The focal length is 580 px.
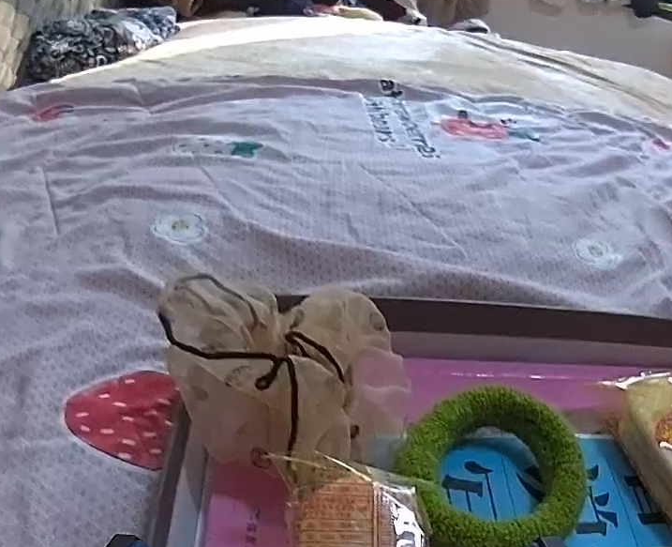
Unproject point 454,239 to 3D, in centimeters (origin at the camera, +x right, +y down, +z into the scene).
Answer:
(7.4, -2.3, 36.3)

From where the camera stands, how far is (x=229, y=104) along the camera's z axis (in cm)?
58.2

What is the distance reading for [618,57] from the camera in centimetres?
243.6

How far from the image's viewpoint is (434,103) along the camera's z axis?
0.64 m

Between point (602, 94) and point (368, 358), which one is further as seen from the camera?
point (602, 94)

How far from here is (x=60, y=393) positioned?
0.788 ft

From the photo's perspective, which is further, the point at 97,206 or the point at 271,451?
the point at 97,206

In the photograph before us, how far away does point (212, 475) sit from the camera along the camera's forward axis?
0.678 ft

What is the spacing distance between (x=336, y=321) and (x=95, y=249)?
196 mm

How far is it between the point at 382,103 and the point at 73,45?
62.8cm

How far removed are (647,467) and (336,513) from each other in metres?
0.14

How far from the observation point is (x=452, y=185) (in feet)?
1.40

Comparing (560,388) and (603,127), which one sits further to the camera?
(603,127)

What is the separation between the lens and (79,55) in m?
0.91

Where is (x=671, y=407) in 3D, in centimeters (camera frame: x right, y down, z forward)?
(14.6, 5.2, 21.6)

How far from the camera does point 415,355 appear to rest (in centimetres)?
27.0

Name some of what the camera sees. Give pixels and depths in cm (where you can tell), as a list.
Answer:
- beige mesh pouch (268, 375)
- green fuzzy ring (490, 481)
- pink strawberry-print sheet (257, 188): 40.5 cm

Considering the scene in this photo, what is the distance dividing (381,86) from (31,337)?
0.53 m
